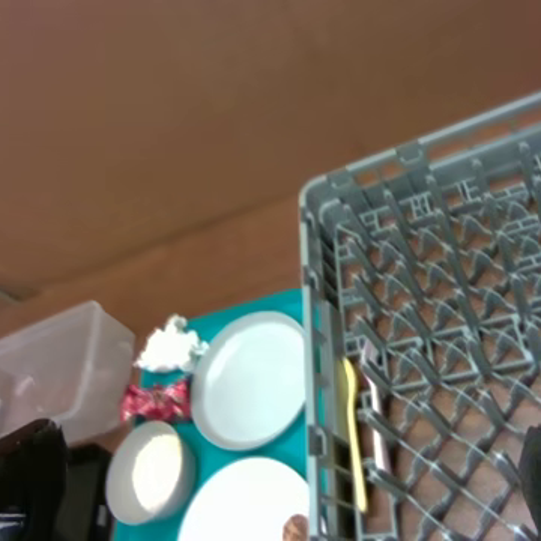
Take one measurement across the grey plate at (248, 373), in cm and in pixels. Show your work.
True span ≈ 18.0 cm
Opposite edges: (247, 316), (247, 448)
Apparent span = 448 − 316 = 132 px
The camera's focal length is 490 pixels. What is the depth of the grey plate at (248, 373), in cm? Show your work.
Depth = focal length × true span ÷ apparent span = 490 × 18.0 ÷ 132 = 66.8 cm
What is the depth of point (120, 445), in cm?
63.8
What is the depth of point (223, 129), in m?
0.722
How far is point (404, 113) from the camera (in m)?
0.698
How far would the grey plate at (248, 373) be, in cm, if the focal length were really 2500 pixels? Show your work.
Depth = focal length × true span ÷ apparent span = 2500 × 18.0 ÷ 132 = 340.9 cm
